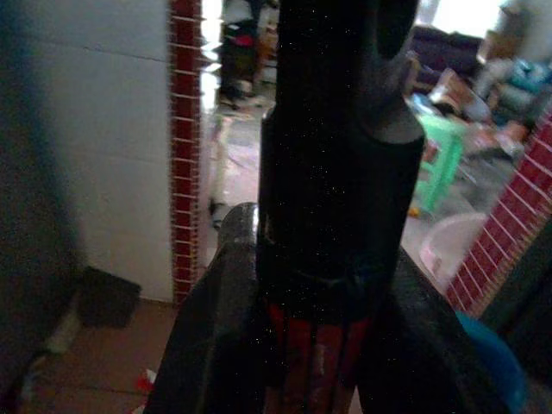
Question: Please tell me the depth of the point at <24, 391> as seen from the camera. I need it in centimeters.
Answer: Seen from the camera, the point at <24, 391> lies at a depth of 80.6 cm.

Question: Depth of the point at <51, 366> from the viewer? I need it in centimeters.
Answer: The range from the camera to the point at <51, 366> is 85.4 cm.

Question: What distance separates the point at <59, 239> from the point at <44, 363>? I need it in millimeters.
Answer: The real-world distance between the point at <59, 239> and the point at <44, 363> is approximately 305 mm.

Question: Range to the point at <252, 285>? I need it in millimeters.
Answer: From the viewpoint of this photo, the point at <252, 285> is 63 mm away.

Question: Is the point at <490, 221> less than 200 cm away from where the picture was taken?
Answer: Yes.

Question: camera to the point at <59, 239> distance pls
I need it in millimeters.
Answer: Looking through the camera, the point at <59, 239> is about 863 mm away.

